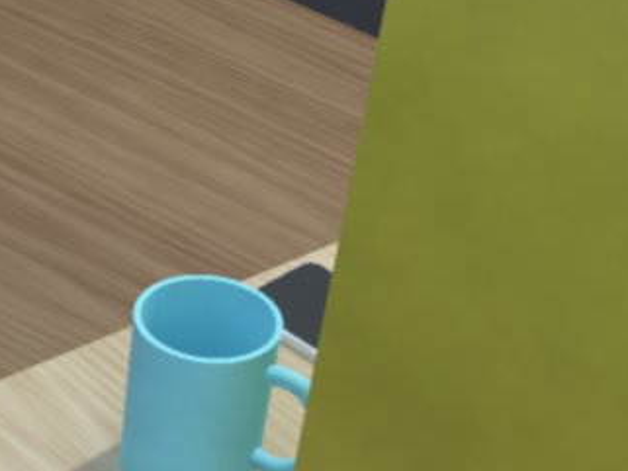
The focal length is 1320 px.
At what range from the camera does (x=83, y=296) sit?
79.9 cm

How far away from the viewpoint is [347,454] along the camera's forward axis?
540 millimetres

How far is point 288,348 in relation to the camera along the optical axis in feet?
2.563

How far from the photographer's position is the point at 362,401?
52.3 centimetres

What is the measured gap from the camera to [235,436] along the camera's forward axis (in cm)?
64.0

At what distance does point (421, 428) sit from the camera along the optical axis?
1.664 ft

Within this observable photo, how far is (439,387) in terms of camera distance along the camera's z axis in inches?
19.44
